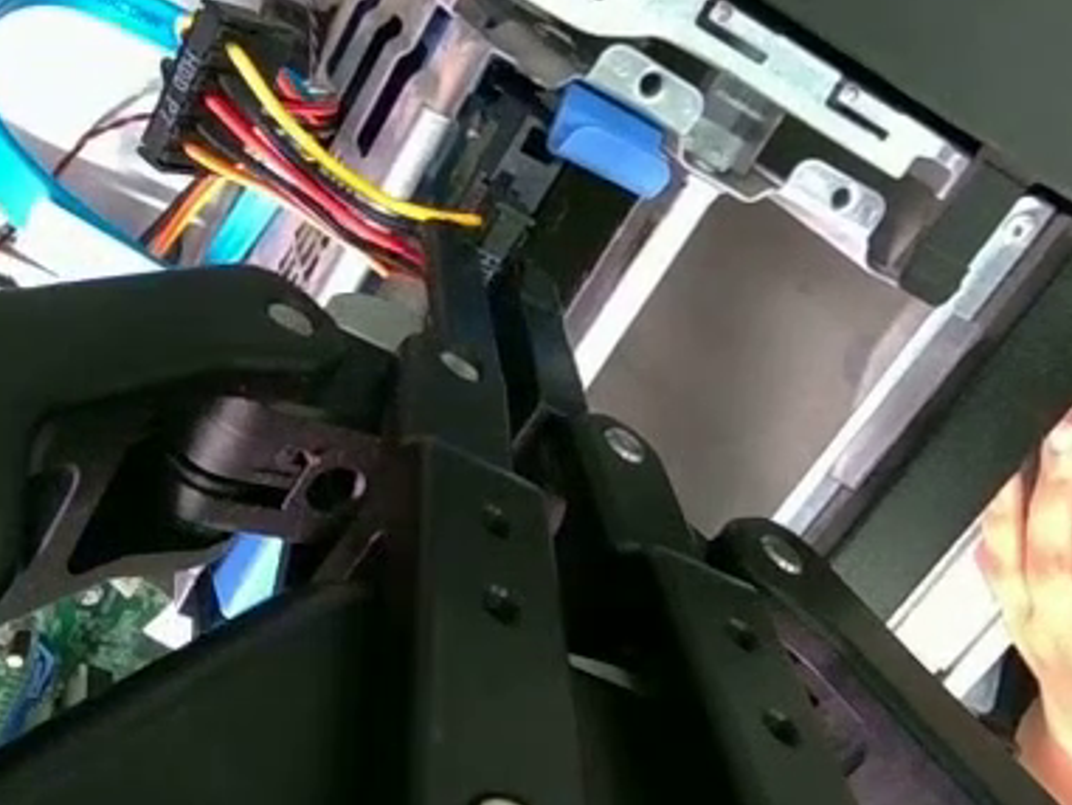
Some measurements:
What length does the blue bracket at (606, 144) have? -> Maybe 0.019m.
Give the depth of the blue bracket at (606, 144) relative to the camera. -> The blue bracket at (606, 144) sits about 0.148m away.
